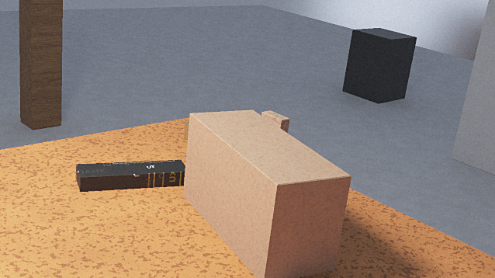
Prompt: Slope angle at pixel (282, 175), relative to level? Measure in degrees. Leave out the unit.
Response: 0

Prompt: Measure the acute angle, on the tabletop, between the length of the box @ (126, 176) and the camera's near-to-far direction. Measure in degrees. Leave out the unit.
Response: 66

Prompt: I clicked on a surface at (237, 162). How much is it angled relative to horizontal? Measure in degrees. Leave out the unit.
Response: 90

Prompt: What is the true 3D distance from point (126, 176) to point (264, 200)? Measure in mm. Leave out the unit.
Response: 213

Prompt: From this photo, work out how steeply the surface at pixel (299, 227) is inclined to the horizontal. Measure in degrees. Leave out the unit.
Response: 90

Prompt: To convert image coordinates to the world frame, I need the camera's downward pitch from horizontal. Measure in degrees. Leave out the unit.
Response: 20

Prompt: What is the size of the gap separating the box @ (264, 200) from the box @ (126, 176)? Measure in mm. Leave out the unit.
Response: 23

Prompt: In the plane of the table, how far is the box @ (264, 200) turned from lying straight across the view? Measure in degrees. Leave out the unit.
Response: 62

